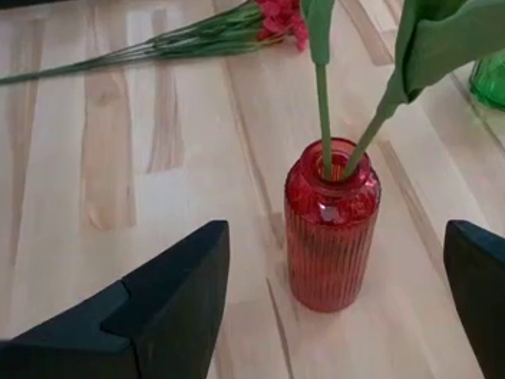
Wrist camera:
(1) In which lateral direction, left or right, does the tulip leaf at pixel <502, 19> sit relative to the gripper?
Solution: right
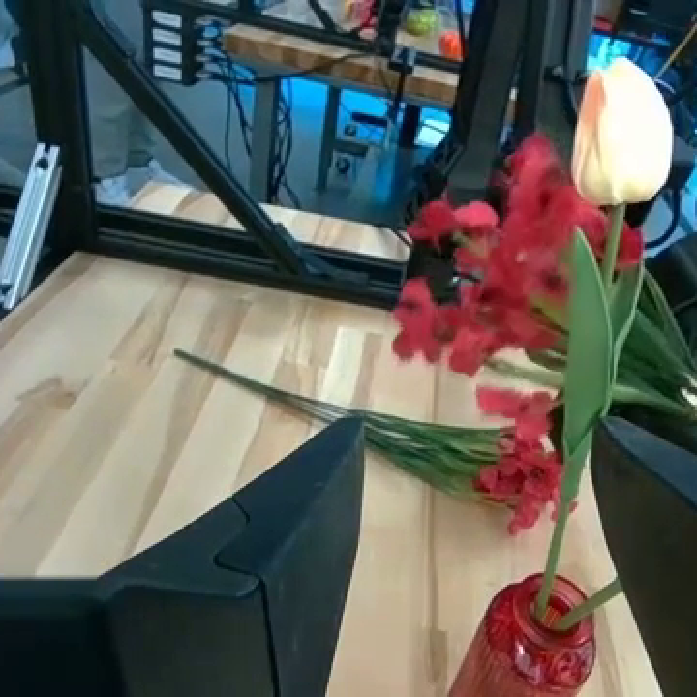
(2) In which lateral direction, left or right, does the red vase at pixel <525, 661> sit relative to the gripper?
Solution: right
